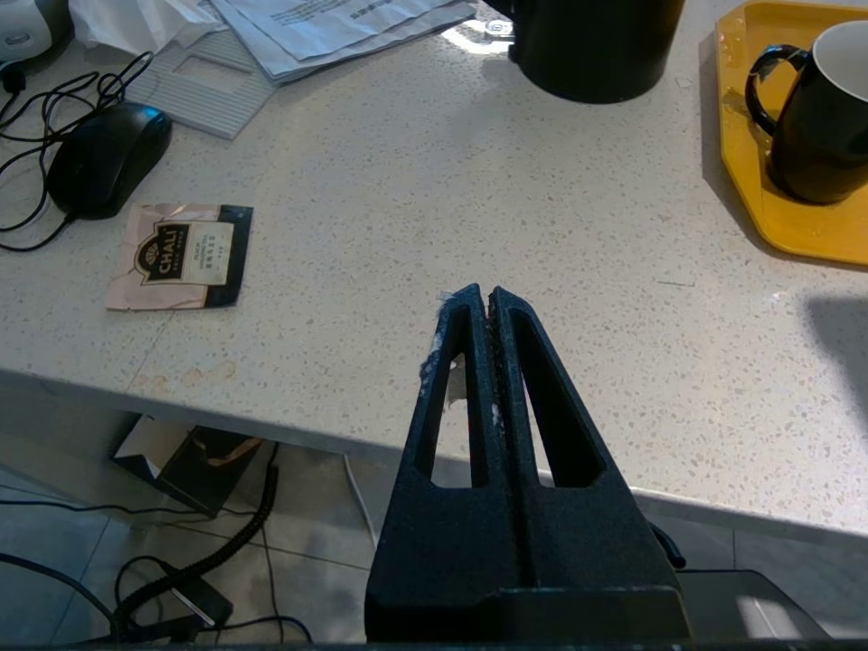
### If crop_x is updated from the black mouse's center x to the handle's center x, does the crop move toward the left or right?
right

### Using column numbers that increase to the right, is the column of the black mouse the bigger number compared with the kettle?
no

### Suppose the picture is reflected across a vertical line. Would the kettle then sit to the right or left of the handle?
right

